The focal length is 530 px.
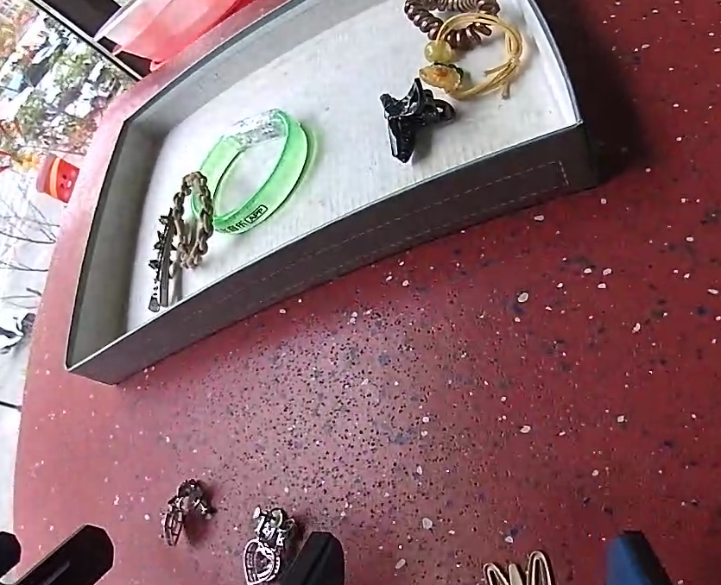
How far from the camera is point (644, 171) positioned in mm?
177

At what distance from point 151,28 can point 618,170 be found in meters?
1.076

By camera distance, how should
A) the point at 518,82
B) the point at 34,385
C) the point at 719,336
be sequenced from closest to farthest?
the point at 719,336 → the point at 518,82 → the point at 34,385

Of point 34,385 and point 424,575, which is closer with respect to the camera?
point 424,575

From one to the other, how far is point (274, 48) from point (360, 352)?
0.814 ft

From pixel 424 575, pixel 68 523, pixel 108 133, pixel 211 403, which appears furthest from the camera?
pixel 108 133

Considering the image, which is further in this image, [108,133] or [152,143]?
[108,133]

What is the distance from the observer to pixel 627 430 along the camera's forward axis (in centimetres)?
14.3

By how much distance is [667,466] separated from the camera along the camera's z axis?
5.21 inches

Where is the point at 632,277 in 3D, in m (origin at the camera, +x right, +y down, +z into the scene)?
(0.090, -0.008, 0.163)

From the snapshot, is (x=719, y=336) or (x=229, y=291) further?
(x=229, y=291)

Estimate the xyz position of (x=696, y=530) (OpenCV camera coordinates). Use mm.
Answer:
(96, 66, 120)

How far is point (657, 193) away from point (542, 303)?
0.061 m

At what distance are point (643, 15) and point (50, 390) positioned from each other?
45.1 centimetres

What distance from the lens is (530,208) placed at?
7.68 inches

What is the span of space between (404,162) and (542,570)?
0.172 meters

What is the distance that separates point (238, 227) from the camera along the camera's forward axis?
0.273 meters

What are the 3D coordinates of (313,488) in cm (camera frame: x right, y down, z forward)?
(-2.0, 7.5, 19.6)

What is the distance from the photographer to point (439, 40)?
0.811 feet

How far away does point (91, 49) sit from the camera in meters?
1.141

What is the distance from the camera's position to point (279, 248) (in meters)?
0.205

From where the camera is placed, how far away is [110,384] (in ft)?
0.989

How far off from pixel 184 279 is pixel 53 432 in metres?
0.170
